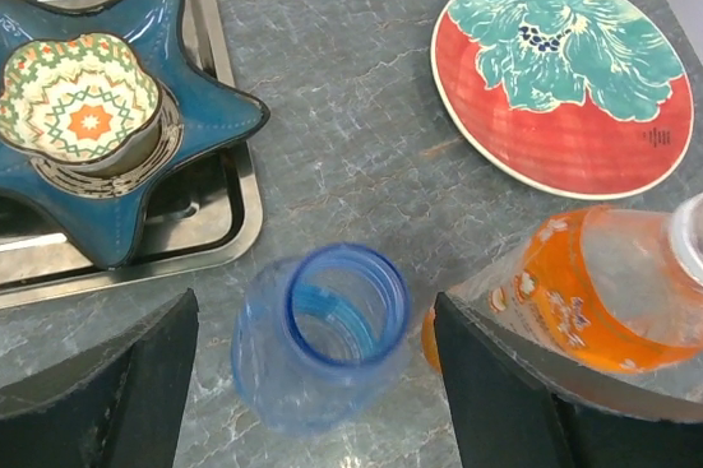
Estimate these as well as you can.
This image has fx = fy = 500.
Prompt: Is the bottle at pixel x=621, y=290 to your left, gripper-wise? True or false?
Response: false

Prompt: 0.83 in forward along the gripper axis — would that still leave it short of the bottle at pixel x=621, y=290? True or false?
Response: false

